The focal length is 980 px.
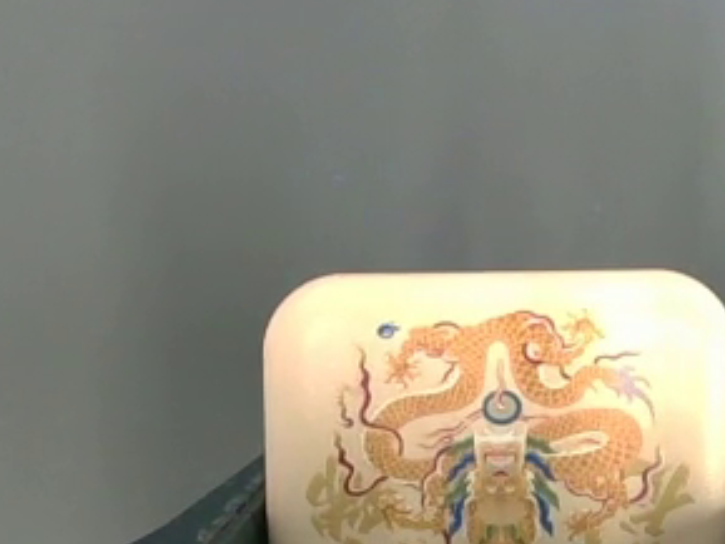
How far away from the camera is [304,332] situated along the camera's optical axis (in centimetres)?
11.7

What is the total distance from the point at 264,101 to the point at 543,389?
0.23 metres

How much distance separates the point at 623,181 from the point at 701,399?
0.22m

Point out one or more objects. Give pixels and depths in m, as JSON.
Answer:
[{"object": "beige cube adapter", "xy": [502, 502], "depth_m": 0.113}]

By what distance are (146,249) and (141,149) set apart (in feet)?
0.11

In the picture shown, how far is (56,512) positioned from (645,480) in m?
0.22

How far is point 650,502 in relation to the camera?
0.364ft

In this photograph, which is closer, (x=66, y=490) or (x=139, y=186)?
(x=66, y=490)

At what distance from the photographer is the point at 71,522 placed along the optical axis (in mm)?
291

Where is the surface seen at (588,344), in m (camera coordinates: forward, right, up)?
(0.113, 0.027, -0.009)

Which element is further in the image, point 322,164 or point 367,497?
point 322,164

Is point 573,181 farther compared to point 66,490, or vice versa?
point 573,181

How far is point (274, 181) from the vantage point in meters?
0.32

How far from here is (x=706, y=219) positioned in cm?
31.9

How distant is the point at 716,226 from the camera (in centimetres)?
31.8

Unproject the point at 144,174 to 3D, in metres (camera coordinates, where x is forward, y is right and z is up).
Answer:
(0.319, -0.067, 0.030)

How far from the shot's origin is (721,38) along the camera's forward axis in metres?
0.34

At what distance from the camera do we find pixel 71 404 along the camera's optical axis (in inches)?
11.80
